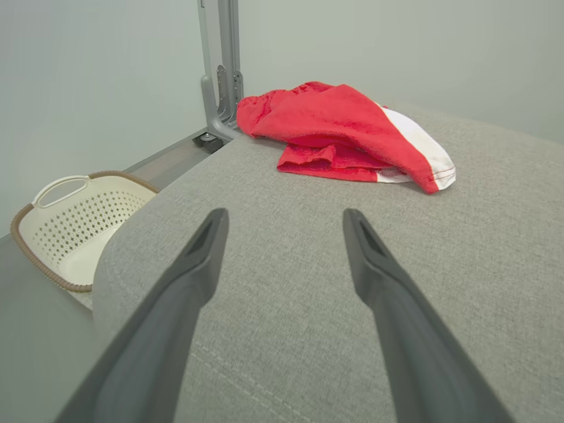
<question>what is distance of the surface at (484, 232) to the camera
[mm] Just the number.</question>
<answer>247</answer>
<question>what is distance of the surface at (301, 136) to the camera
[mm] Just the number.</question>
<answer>304</answer>
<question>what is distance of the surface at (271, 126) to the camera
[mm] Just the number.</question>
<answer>327</answer>
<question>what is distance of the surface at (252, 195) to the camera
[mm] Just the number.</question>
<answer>281</answer>
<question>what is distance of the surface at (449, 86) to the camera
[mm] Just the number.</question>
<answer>647</answer>
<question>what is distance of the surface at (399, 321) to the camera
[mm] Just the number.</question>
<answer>70</answer>
